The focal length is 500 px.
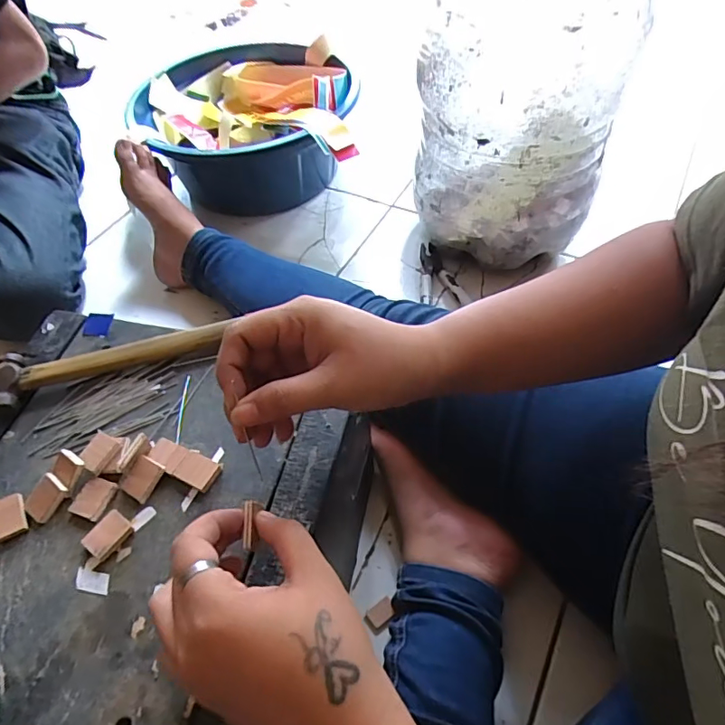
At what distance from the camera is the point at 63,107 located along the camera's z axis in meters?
0.847

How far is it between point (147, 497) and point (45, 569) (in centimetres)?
6.8

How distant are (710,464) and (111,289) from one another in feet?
2.505

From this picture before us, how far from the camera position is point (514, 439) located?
1.388 ft

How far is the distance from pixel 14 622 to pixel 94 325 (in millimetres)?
221

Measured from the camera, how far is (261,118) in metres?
0.829

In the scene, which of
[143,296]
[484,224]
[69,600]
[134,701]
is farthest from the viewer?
[143,296]

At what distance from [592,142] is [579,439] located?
1.165 feet

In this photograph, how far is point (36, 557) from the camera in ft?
0.998

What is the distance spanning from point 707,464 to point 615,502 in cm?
25.7

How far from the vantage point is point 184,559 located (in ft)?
0.741

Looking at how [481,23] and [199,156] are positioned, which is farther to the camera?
[199,156]

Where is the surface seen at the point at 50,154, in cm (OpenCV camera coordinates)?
(-47.9, -31.9, 77.0)

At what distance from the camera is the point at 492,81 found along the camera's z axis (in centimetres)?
50.3

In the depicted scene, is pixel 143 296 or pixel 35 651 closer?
pixel 35 651

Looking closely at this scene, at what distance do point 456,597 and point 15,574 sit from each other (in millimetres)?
307

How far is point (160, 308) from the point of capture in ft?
2.339

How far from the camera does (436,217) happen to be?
669mm

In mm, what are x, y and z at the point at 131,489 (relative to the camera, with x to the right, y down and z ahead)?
(-147, 81, 319)

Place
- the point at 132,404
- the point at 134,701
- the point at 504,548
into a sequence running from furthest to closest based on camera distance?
the point at 504,548 → the point at 132,404 → the point at 134,701

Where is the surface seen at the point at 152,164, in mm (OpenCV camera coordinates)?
(-292, -276, 698)

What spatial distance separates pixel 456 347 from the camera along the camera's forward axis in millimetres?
275

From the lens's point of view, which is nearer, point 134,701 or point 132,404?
point 134,701
